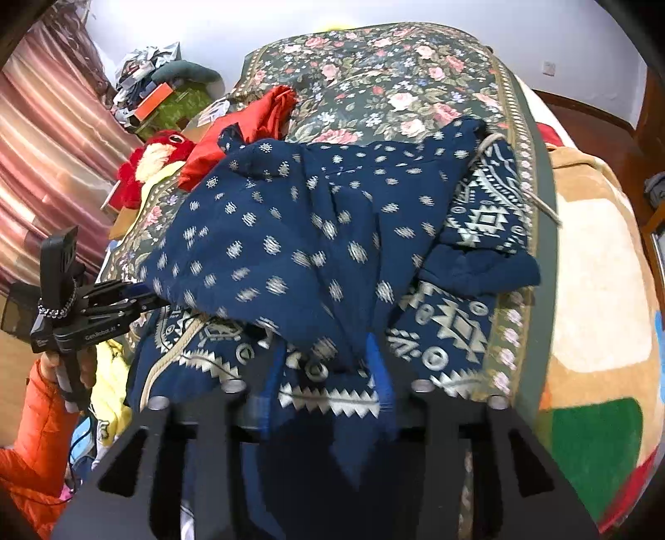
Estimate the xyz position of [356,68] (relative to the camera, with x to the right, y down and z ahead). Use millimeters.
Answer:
(74, -471, 440)

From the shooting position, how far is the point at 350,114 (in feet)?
1.058

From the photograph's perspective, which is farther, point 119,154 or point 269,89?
point 119,154

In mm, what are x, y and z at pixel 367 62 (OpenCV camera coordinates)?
(98, -485, 428)

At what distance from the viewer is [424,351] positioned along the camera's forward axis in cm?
12.1

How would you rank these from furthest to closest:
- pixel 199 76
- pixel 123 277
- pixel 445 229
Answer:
1. pixel 199 76
2. pixel 123 277
3. pixel 445 229

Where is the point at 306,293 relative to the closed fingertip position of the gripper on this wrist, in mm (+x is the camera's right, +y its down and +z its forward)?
(-9, -28, -5)

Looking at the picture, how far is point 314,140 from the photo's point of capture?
32.9cm

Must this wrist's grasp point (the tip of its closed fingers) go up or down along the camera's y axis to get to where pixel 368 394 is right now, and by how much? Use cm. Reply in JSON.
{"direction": "down", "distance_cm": 2.1}

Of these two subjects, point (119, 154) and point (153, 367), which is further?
point (119, 154)

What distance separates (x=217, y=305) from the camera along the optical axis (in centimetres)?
13.4

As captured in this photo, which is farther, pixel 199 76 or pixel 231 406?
pixel 199 76

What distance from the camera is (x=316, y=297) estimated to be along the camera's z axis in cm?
12.5

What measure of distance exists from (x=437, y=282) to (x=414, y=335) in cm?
4.2

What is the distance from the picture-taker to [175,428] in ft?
0.200

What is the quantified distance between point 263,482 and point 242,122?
0.568 m

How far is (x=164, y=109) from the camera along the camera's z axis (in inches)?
44.17

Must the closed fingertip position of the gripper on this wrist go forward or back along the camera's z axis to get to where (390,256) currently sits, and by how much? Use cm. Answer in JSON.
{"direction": "forward", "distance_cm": 2.1}

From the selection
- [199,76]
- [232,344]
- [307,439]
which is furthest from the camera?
[199,76]

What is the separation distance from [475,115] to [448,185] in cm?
21.2

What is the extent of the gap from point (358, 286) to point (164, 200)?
0.502 metres

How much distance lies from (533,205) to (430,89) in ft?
0.808

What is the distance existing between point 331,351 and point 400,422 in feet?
0.200

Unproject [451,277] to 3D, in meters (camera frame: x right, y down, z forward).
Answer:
(0.081, 0.001, 0.150)

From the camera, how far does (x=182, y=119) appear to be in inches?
41.77

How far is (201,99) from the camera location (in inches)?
52.85

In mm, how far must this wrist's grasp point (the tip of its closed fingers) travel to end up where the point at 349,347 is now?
12
